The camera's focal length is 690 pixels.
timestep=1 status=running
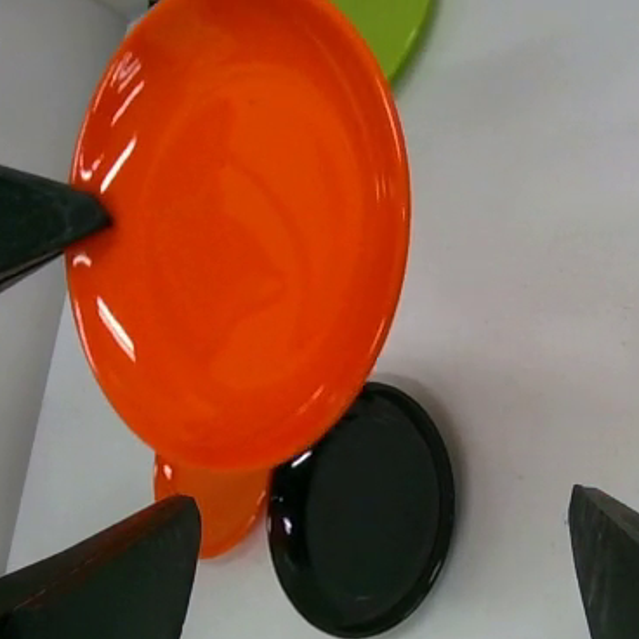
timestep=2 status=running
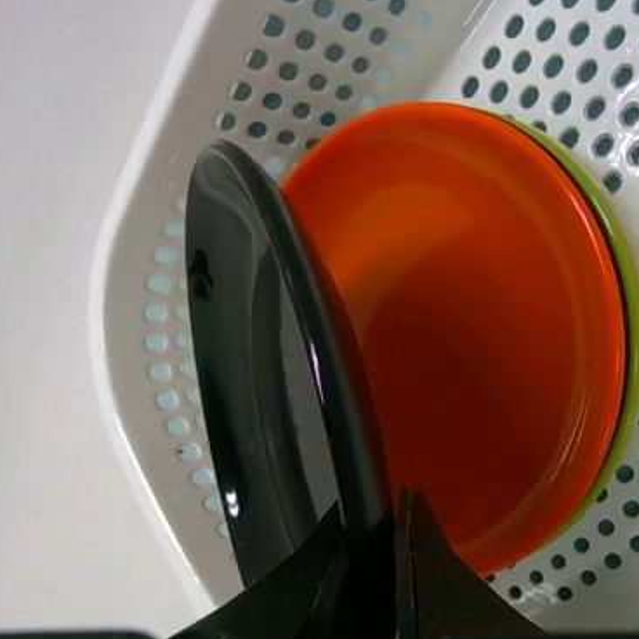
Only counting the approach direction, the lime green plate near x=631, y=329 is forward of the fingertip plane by 57 mm.
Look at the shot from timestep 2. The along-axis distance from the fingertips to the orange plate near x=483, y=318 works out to 81 mm.
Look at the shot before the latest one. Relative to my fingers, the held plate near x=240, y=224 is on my left.
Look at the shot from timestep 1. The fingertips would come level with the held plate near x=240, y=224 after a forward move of 101 mm.
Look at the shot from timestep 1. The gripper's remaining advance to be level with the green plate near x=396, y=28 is 427 mm.
